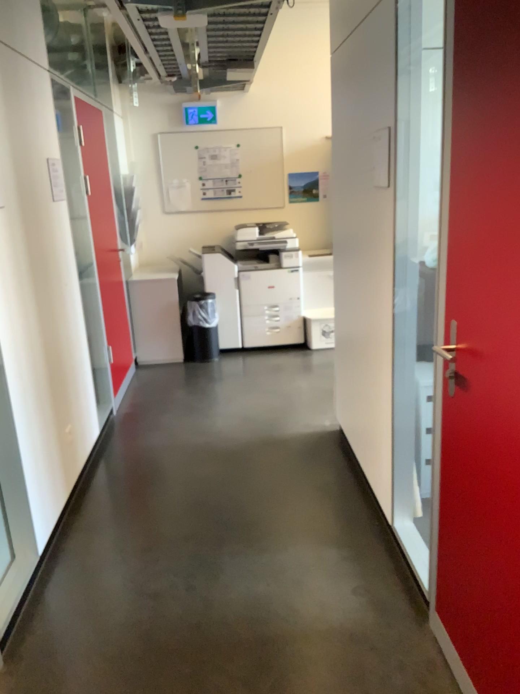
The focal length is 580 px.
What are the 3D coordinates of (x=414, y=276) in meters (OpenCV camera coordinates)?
(0.59, -0.24, 2.21)

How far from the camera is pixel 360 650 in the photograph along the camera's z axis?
6.41 ft

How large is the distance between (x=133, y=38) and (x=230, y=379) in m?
2.49

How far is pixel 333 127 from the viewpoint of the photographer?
267 cm

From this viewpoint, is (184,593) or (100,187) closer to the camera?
(184,593)

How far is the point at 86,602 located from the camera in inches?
89.0

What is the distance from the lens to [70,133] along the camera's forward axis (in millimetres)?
3293

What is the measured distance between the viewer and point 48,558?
2.53 metres

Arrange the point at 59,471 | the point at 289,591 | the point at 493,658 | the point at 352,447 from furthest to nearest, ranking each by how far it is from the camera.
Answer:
the point at 352,447, the point at 59,471, the point at 289,591, the point at 493,658

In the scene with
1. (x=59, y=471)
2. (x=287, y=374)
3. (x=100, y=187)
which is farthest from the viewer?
(x=287, y=374)

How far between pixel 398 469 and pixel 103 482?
5.34 ft

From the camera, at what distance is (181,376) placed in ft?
15.6

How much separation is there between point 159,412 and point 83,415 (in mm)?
955

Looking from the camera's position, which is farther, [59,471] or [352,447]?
[352,447]

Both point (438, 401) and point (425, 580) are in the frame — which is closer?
point (438, 401)

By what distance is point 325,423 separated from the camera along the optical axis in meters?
3.77

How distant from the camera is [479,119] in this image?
1.36 metres

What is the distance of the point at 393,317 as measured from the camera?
7.40 ft

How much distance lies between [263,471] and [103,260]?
1.95 metres

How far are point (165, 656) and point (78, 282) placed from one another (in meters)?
2.04

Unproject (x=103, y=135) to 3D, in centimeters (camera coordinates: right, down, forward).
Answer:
(-118, -154, 439)

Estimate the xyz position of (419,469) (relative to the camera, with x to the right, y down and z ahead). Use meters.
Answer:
(0.59, 0.47, 2.12)

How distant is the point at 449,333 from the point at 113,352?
2.99 m
